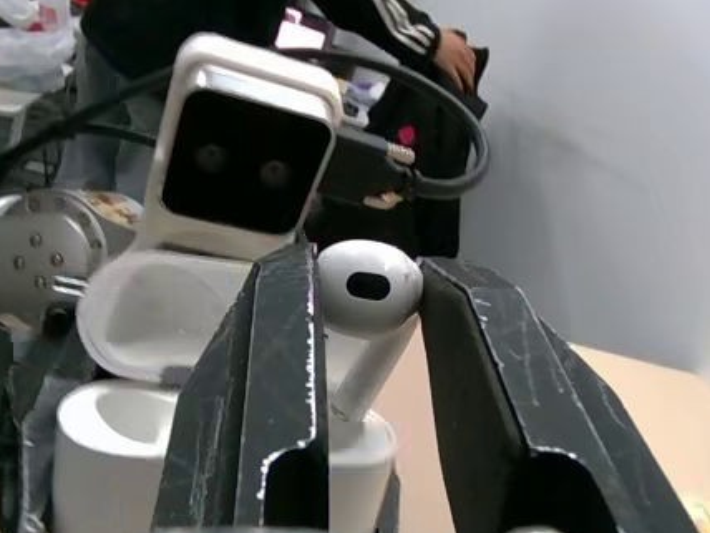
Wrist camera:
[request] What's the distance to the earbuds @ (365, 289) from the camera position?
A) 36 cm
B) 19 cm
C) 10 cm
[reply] C
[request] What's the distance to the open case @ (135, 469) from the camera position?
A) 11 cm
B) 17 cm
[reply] A
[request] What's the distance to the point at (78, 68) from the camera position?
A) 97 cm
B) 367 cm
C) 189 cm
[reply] A
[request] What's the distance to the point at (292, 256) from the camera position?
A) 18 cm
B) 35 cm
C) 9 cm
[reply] C
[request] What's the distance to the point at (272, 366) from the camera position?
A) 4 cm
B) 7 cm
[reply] B
